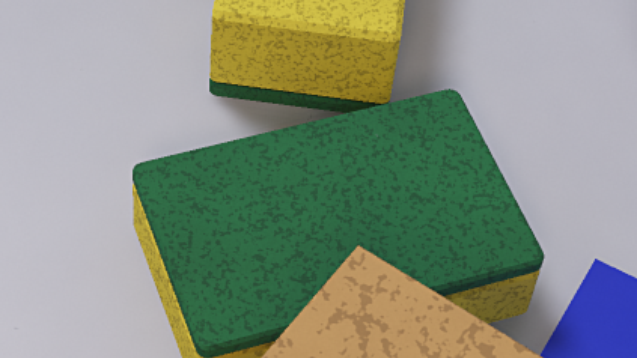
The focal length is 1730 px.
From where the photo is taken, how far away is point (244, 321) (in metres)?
0.474

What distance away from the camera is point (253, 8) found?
53.1 centimetres

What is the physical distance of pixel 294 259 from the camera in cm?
48.8

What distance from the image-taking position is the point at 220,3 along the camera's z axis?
53.1 centimetres

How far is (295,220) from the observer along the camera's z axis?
0.496m

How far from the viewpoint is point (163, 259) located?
48.8cm

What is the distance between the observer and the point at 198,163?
50.6cm

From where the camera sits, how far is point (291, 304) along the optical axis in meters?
0.478

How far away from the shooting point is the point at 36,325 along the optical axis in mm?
502
